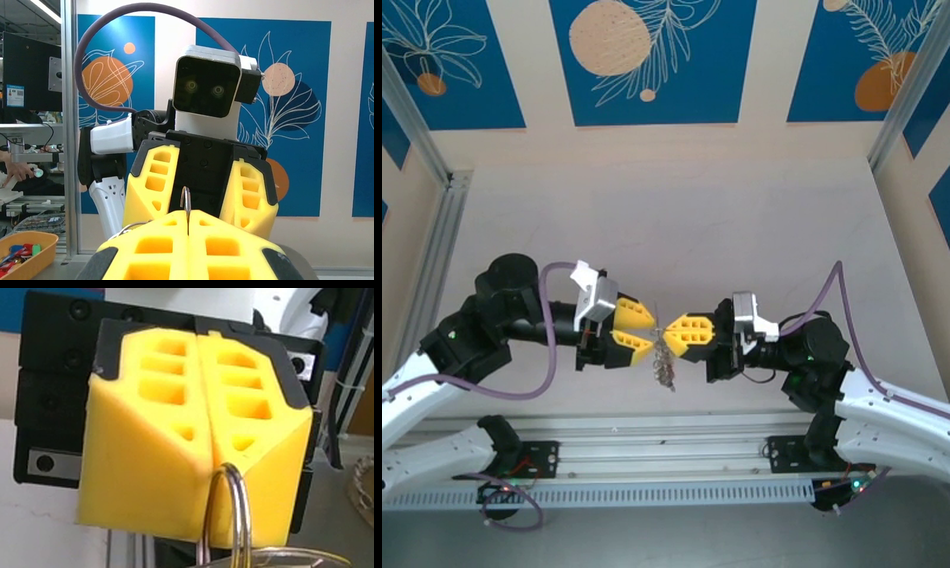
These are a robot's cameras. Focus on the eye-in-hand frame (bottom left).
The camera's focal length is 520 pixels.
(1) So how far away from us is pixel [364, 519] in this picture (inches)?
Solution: 27.9
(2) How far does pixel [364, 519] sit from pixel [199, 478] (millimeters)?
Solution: 671
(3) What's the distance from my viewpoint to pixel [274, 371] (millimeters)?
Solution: 132
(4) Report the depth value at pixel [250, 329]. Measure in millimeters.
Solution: 166
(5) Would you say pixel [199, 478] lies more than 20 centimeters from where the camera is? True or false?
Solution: false
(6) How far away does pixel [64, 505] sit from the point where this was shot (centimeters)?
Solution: 62.9
